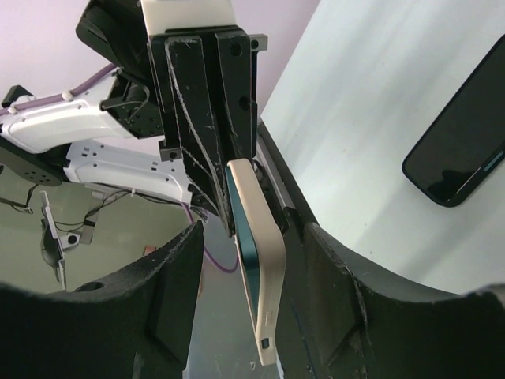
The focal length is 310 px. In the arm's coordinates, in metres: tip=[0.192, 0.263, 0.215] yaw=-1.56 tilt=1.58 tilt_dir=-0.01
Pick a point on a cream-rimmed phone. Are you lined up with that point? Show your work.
Cream-rimmed phone: pixel (258, 236)
Where the gripper would land, going straight down: (253, 226)
Gap right in the image ≈ 0.011 m
Gap up in the image ≈ -0.012 m
Image right, in the arm's axes = (cos(yaw), sin(yaw)) = (cos(-1.56), sin(-1.56)) = (0.011, -1.000)
Image up, in the arm's axes = (-sin(yaw), cos(yaw)) = (1.000, 0.011)
Move = gap right × image right + gap up × image up = 0.011 × (0.011, -1.000) + (-0.012) × (1.000, 0.011) = (-0.012, -0.011) m
Target = tip + move = (0.192, 0.263) + (-0.012, -0.011) = (0.180, 0.252) m
Distance to move = √((-0.012)² + (-0.011)²) = 0.016 m
Lined up (within 0.02 m)? 0.016 < 0.02, so yes
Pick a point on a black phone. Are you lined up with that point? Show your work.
Black phone: pixel (461, 148)
Where the gripper would land, going straight down: (253, 226)
Gap right in the image ≈ 0.044 m
Gap up in the image ≈ 0.117 m
Image right, in the arm's axes = (cos(yaw), sin(yaw)) = (cos(-1.56), sin(-1.56)) = (0.011, -1.000)
Image up, in the arm's axes = (-sin(yaw), cos(yaw)) = (1.000, 0.011)
Move = gap right × image right + gap up × image up = 0.044 × (0.011, -1.000) + 0.117 × (1.000, 0.011) = (0.117, -0.043) m
Target = tip + move = (0.192, 0.263) + (0.117, -0.043) = (0.309, 0.220) m
Distance to move = √(0.117² + (-0.043)²) = 0.125 m
Lined up (within 0.02 m)? 0.125 ≥ 0.02, so no
